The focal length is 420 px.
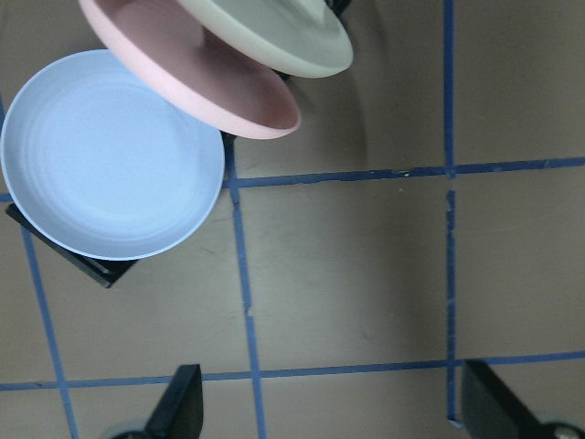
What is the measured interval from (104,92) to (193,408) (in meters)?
0.382

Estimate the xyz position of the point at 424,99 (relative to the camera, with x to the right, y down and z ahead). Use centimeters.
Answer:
(13.2, -12.4, 43.8)

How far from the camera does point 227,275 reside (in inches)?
18.89

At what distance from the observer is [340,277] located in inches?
19.00

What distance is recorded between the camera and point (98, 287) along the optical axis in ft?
1.577

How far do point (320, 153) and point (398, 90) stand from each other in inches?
4.01

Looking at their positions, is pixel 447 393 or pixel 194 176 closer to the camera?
pixel 194 176

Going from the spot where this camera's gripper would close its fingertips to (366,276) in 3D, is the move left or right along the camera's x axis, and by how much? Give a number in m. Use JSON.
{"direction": "right", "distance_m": 0.068}

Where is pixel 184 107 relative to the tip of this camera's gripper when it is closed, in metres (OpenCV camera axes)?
(-0.085, -0.131, 0.117)

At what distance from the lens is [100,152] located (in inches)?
17.32

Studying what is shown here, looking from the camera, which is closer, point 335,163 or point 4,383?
point 335,163

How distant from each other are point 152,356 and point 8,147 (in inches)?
10.78

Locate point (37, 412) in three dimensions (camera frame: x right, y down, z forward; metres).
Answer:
(-0.320, 0.239, 0.519)

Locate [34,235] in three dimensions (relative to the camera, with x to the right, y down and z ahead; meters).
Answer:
(-0.283, 0.018, 0.455)

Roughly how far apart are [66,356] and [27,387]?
0.068 metres

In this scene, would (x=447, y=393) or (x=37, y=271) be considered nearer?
(x=37, y=271)

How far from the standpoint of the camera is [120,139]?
17.23 inches

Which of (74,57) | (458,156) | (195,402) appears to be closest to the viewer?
(195,402)

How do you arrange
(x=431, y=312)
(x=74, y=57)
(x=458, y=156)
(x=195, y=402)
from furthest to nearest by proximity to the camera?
1. (x=431, y=312)
2. (x=458, y=156)
3. (x=74, y=57)
4. (x=195, y=402)

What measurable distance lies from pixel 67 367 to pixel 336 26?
485mm

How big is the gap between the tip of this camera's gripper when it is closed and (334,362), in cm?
36.8

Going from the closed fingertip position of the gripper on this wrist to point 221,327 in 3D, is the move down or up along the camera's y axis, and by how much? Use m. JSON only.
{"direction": "down", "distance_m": 0.069}

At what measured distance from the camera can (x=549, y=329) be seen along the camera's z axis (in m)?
0.503

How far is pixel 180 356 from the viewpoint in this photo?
503 mm

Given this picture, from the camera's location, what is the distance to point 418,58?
42.8cm

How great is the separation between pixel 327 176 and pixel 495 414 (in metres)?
0.351

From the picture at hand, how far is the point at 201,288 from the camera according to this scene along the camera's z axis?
0.483 metres
